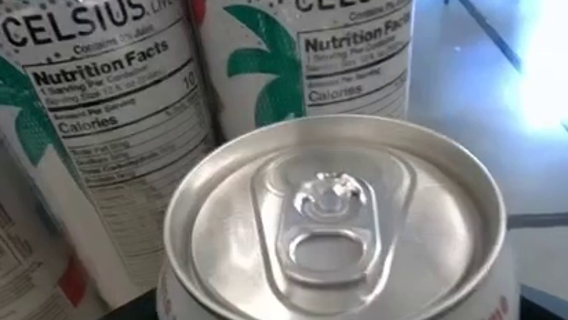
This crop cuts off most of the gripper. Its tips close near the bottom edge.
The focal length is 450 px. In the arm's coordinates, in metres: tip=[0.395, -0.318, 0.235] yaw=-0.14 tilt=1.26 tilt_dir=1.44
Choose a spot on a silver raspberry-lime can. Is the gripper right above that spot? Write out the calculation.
Silver raspberry-lime can: at (332, 243)
Going straight down, the gripper lands at: (352, 304)
Gap right in the image ≈ -0.006 m
Gap up in the image ≈ -0.018 m (measured in the arm's xy plane; from this camera angle, the point appears above the landing spot)
Image right, in the arm's axes = (cos(yaw), sin(yaw)) = (cos(-0.14), sin(-0.14)) = (0.990, -0.140)
Image up, in the arm's axes = (-sin(yaw), cos(yaw)) = (0.140, 0.990)
Move = gap right · image right + gap up · image up = -0.006 · (0.990, -0.140) + (-0.018) · (0.140, 0.990) = (-0.008, -0.017) m
Goal = tip + move = (0.395, -0.318) + (-0.008, -0.017) = (0.387, -0.335) m
Distance to move = √((-0.008)² + (-0.017)²) = 0.019 m
Lined up (within 0.02 m)? 0.019 < 0.02, so yes
